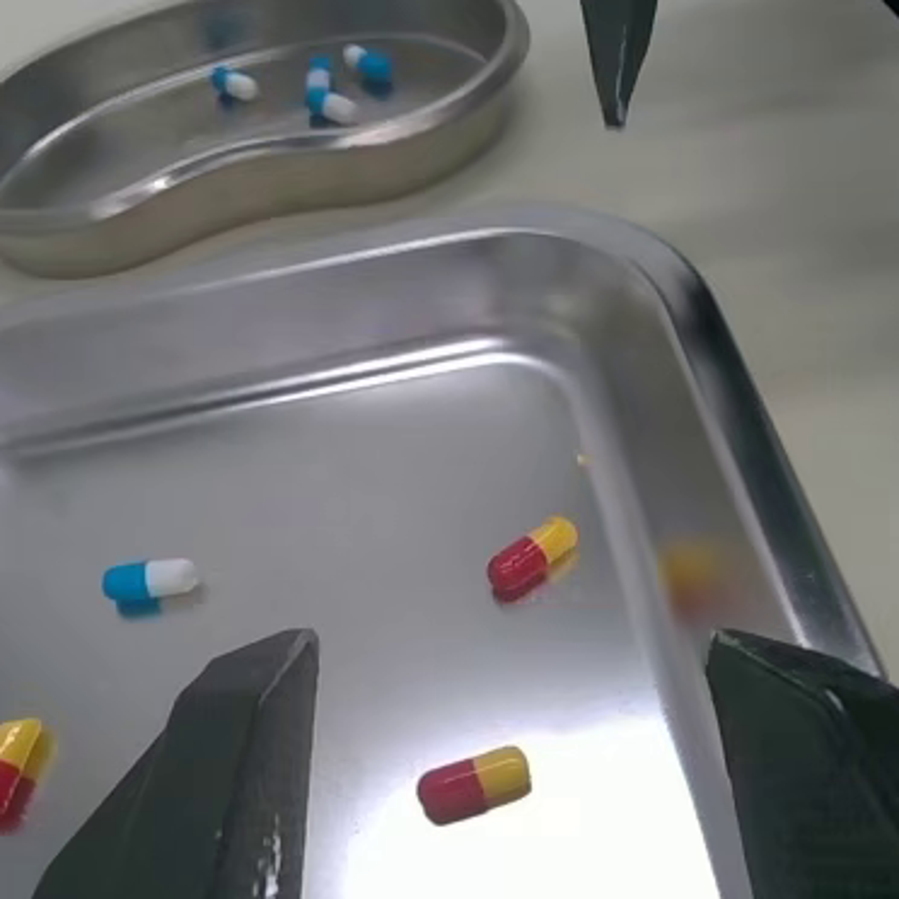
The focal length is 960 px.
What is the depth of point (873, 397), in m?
0.194
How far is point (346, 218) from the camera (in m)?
0.256
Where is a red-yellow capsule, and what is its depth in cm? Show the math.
Location: (465, 789)
Endpoints: (420, 803), (528, 767)
Apparent span = √((528 - 420)² + (803 - 767)²) = 114 px
Physical span ≈ 1.9 cm
Distance = focal length × physical span / apparent span = 960 × 1.9 / 114 = 16.0 cm
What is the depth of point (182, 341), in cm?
22.3
